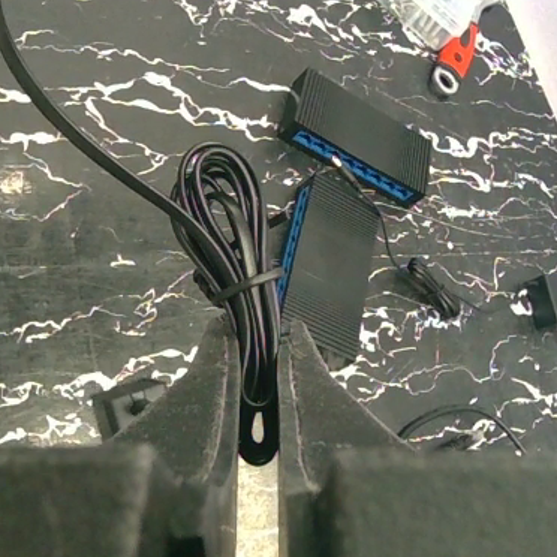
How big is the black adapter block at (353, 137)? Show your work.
Actual size ~ 14.5 cm
Opposite edges: (289, 99), (427, 182)
Size in pixels = sqrt((427 - 289)**2 + (182 - 99)**2) = 161 px
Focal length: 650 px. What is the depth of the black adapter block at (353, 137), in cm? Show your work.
Distance from the camera = focal length * actual size / size in pixels = 650 * 14.5 / 161 = 58.5 cm
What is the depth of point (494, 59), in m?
0.77
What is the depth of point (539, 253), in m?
0.66
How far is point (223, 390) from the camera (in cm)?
10.0
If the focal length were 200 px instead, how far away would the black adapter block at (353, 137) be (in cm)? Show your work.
Distance from the camera = focal length * actual size / size in pixels = 200 * 14.5 / 161 = 18.0 cm
